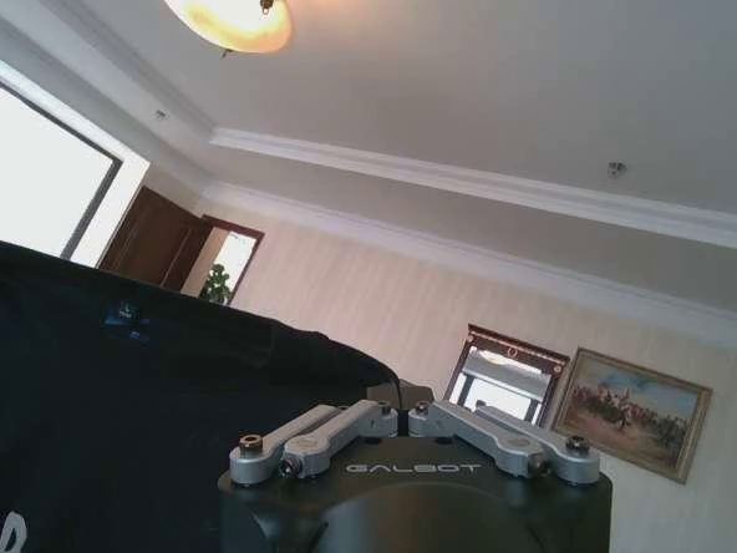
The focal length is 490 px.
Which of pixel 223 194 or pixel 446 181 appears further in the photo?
pixel 223 194

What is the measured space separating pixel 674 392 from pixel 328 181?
2728 mm

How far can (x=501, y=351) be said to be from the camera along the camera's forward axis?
3.408m

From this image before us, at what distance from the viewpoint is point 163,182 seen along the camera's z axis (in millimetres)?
4777

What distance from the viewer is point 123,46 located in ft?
10.487

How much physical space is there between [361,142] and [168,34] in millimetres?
1272

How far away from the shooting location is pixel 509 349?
3.361 meters

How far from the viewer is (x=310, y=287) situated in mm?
4313

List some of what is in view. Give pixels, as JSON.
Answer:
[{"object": "shirt", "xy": [118, 416]}]

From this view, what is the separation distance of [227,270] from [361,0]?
11.460 ft

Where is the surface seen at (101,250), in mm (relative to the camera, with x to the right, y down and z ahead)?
(-2408, -230, 4402)

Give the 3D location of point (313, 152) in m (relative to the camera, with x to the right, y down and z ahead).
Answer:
(-0.393, -0.883, 3.492)

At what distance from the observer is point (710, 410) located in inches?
111.58

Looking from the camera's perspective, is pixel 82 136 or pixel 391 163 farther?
pixel 82 136

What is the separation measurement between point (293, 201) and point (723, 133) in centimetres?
358.1

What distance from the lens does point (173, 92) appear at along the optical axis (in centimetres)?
360.2

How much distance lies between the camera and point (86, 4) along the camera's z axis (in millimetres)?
2871

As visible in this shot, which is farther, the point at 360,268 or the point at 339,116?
the point at 360,268
